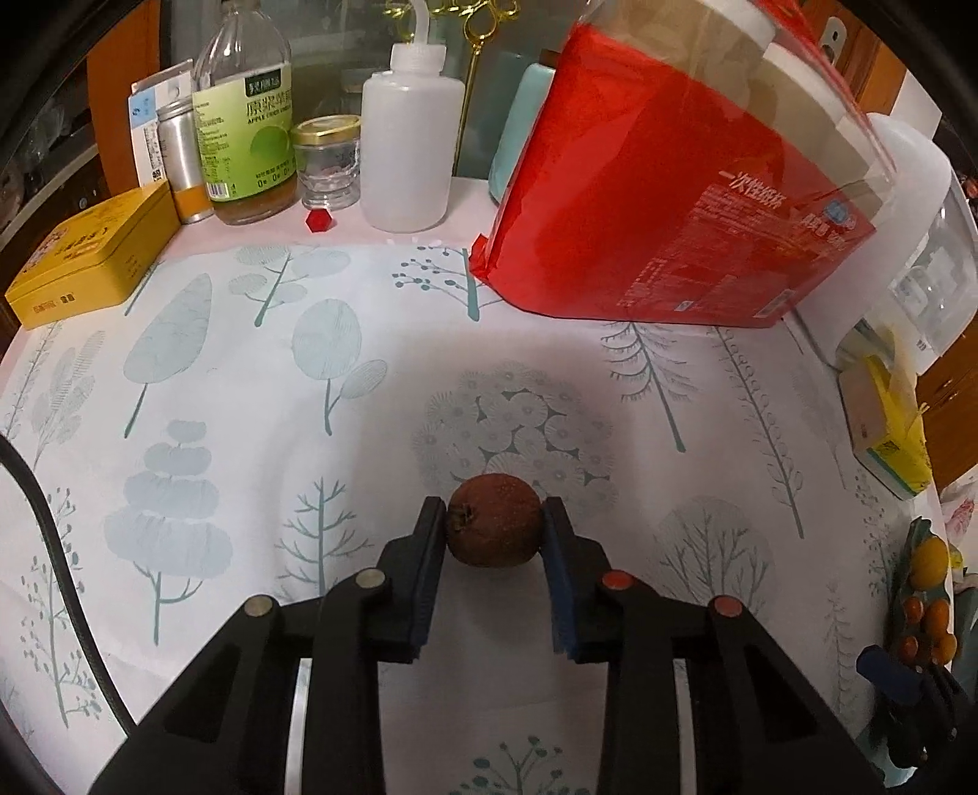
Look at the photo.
The Euclidean distance from the tree-print cloth located at (229, 434) to the red pack located at (701, 169) measures 0.225 meters.
To grasp the small brown fruit located at (494, 512), the gripper must open about 0.029 meters.
Looking at the tree-print cloth located at (229, 434) and the small brown fruit located at (494, 512), the camera sits closer to the small brown fruit.
